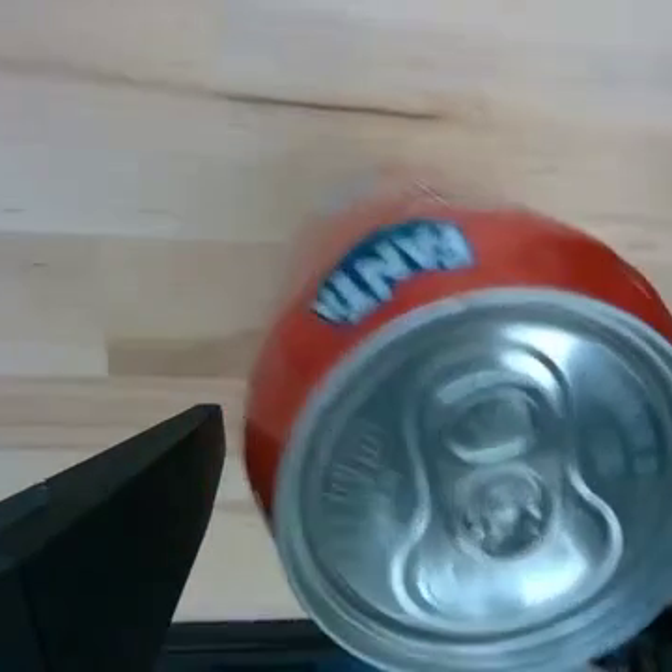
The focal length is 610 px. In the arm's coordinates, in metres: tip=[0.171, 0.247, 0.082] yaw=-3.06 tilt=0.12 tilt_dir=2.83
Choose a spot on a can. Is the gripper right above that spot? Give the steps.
Can: pixel (538, 458)
Spot straight below the gripper: (463, 441)
Gap right in the picture ≈ 0.004 m
Gap up in the picture ≈ 0.015 m, after correcting for the viewing angle (in raw pixels, the point is below the landing spot)
Picture right, in the arm's axes = (cos(yaw), sin(yaw)) = (cos(-3.06), sin(-3.06)) = (-0.997, -0.082)
Picture up, in the arm's axes = (-sin(yaw), cos(yaw)) = (0.082, -0.997)
Move = gap right · picture right + gap up · picture up = 0.004 · (-0.997, -0.082) + 0.015 · (0.082, -0.997) = (-0.003, -0.015) m
New position = tip + move = (0.171, 0.247) + (-0.003, -0.015) = (0.168, 0.232) m
Distance to move = √((-0.003)² + (-0.015)²) = 0.015 m
Lined up (within 0.02 m)? 0.015 < 0.02, so yes
